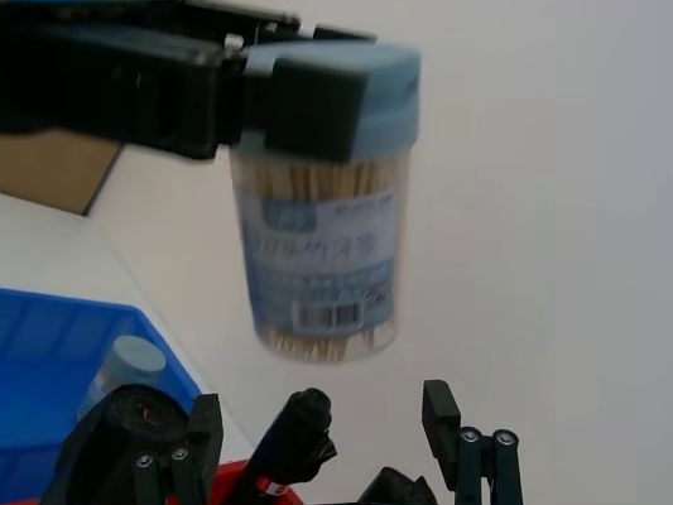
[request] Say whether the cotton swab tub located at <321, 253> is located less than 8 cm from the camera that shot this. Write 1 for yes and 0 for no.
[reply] 0
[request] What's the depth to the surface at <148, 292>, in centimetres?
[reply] Looks like 71.7 cm.
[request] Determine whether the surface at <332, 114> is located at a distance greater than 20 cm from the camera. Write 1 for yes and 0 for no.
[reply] 0
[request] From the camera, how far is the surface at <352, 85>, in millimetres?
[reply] The depth is 112 mm.
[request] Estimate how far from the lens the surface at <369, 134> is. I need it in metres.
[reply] Somewhere near 0.129 m.
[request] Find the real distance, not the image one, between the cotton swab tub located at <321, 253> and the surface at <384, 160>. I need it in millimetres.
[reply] Best guess: 31 mm.
